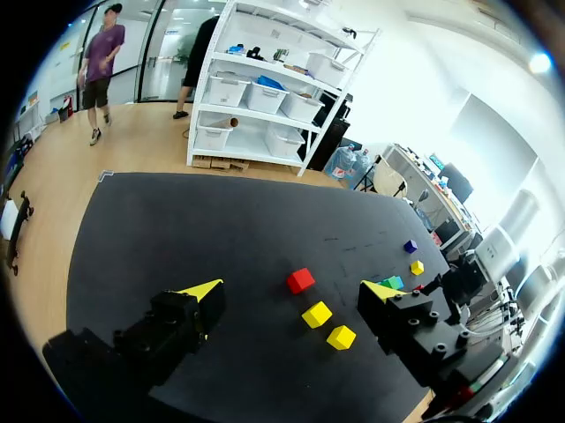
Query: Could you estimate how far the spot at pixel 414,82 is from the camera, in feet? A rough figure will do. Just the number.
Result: 6
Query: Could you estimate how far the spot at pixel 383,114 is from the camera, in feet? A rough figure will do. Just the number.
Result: 7
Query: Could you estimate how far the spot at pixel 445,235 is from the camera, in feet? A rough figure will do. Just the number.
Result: 6
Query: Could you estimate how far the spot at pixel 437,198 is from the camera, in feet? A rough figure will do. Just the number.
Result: 7
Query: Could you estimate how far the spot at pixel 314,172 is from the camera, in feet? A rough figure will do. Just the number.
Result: 7
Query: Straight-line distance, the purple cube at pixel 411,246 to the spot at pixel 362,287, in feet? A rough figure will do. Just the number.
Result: 2
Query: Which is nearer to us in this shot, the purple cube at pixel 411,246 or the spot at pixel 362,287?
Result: spot at pixel 362,287
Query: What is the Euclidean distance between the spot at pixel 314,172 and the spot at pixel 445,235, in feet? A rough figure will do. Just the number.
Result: 6
